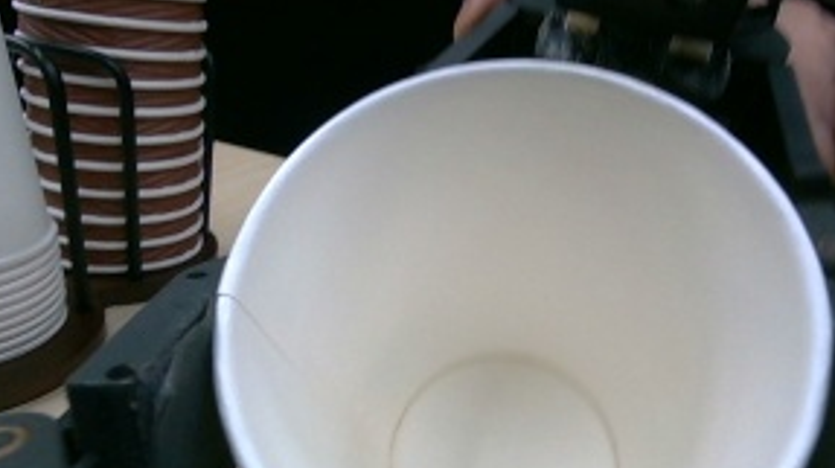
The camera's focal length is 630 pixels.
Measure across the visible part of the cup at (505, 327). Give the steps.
True size ≈ 7.1 cm
Edge pixels: (216, 327), (830, 327)
Size in the image = 830 - 216 = 614 px
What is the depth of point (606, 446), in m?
0.12
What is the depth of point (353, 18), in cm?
83.3
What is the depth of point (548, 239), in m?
0.11
